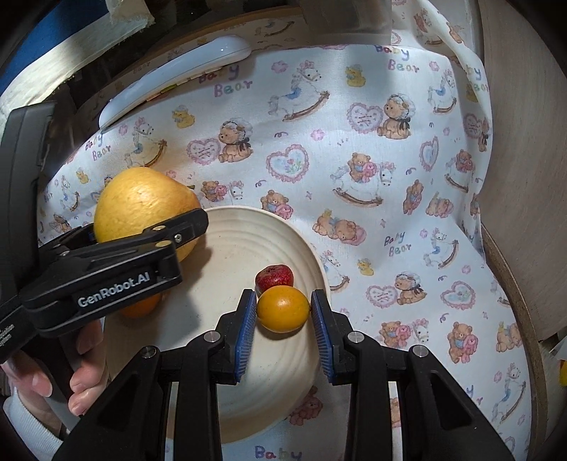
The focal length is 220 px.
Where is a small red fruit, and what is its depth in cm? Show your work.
Pixel: (278, 274)
Edge pixels: (255, 281), (292, 273)
Size in the image = √((292 - 255)² + (281 - 273)²) = 38 px
Real size ≈ 2.6 cm
Distance = focal length × real size / size in the image = 220 × 2.6 / 38 = 15.1 cm
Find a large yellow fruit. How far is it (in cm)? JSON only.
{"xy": [140, 197], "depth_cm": 11.3}
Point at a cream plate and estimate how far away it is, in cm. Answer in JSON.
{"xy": [243, 240], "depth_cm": 18.7}
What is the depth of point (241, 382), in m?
0.12
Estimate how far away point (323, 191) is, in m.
0.18
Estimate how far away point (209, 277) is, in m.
0.17
